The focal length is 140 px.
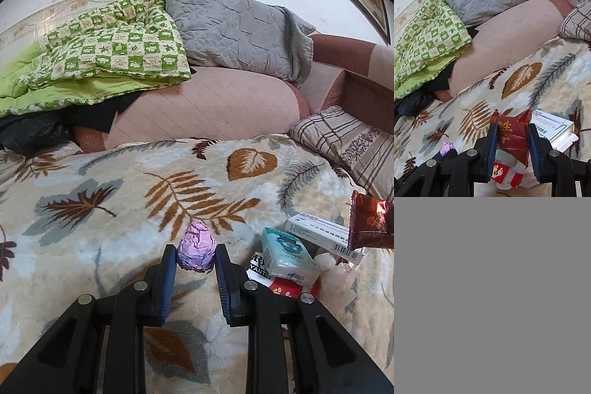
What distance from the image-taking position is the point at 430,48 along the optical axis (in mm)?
517

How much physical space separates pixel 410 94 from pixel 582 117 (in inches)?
25.90

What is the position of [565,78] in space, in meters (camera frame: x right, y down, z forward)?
(0.178, -0.048, 0.294)

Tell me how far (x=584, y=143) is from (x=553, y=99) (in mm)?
126

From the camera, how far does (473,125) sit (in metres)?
0.360

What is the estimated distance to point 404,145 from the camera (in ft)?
1.561

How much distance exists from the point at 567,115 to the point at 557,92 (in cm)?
7.4

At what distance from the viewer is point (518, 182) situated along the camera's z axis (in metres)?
0.184

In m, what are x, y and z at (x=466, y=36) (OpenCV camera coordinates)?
(-0.107, -0.241, 0.489)

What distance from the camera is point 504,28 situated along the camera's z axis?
0.513 meters

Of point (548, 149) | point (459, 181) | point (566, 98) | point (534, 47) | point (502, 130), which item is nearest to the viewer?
point (459, 181)

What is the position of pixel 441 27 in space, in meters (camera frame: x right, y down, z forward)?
(-0.236, -0.304, 0.510)

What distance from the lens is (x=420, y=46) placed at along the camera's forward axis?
524 mm

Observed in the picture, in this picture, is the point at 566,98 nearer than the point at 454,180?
No

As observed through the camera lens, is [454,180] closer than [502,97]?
Yes

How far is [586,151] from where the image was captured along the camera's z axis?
160 millimetres

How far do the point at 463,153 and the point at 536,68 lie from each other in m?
0.387

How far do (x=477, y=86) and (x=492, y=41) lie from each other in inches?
7.75

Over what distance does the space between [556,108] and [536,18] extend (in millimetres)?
430

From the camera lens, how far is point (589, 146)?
163 millimetres

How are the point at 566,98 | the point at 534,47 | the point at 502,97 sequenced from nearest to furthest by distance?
the point at 566,98
the point at 502,97
the point at 534,47

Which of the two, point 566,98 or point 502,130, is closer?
point 502,130

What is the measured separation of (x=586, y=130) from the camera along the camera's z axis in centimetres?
18.5
